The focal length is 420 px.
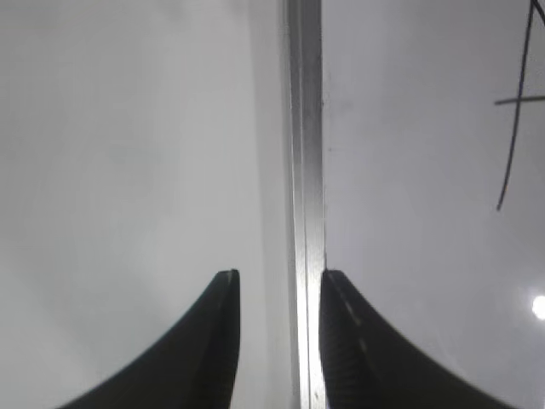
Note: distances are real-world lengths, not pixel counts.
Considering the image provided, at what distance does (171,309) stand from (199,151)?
9.5cm

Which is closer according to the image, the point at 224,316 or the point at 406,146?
the point at 224,316

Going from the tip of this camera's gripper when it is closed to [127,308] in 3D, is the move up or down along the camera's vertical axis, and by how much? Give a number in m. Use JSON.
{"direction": "down", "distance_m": 0.032}

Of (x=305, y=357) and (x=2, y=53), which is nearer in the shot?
(x=2, y=53)

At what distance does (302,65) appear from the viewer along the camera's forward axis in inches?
8.32

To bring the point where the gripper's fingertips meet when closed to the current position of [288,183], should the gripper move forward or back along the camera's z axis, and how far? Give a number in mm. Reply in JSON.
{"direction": "forward", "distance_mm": 108}

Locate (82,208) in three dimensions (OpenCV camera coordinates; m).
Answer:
(-0.101, 0.010, 0.224)

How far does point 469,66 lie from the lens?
21.7cm

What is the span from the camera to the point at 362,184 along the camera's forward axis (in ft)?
0.755

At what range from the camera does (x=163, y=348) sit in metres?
0.079

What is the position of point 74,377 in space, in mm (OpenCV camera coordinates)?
(-118, 112, 252)

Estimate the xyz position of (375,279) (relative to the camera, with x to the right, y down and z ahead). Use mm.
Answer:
(61, 52, 247)

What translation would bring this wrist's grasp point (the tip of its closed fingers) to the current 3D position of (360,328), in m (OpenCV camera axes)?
(0.015, -0.007, -0.034)

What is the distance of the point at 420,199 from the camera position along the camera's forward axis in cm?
23.5

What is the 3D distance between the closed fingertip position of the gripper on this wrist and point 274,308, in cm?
13.3

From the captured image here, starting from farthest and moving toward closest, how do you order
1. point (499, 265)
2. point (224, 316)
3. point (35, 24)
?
point (499, 265) > point (35, 24) > point (224, 316)

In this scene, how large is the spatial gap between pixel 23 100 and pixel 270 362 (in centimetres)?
19.9

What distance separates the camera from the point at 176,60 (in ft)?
0.681

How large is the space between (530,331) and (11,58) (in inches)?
12.98

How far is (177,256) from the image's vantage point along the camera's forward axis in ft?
0.772

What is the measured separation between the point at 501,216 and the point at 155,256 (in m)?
0.197

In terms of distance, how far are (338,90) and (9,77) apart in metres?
0.161

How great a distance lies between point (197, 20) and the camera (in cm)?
20.3

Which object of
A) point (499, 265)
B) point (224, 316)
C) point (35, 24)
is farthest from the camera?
point (499, 265)

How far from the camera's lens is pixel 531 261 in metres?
0.250

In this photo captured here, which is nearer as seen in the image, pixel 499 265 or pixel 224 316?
pixel 224 316

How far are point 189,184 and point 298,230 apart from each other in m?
0.065
